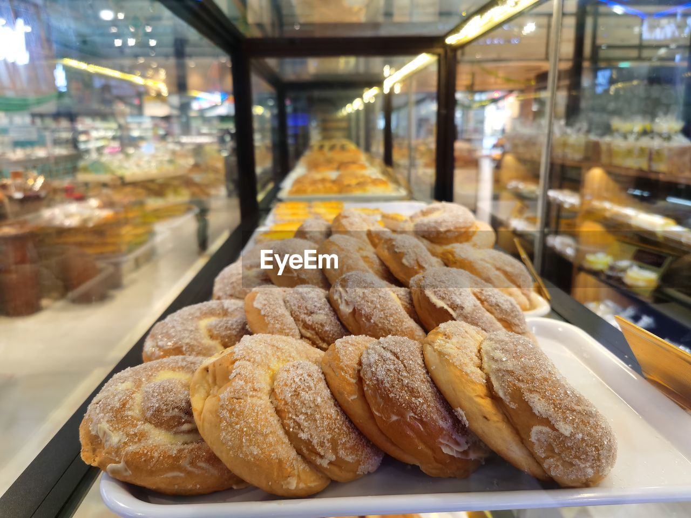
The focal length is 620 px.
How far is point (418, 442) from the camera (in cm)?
35.8
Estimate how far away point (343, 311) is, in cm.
43.0
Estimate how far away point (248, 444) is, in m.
0.348
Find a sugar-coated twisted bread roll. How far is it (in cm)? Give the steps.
Pixel: (277, 417)
Edge pixels: (207, 360), (354, 478)
Size in the image = sqrt((354 - 207)^2 + (478 - 360)^2) = 189 px
Real size: about 11.0 cm
Distance = focal length * real size / size in the image = 620 * 11.0 / 189 = 36.1 cm
